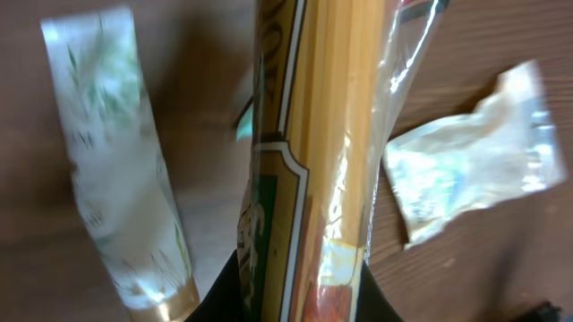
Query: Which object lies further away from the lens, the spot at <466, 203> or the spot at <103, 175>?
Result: Looks like the spot at <466, 203>.
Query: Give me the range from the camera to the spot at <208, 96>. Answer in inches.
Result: It's roughly 8.7in from the lens.
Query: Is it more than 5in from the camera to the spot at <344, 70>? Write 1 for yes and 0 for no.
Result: 0
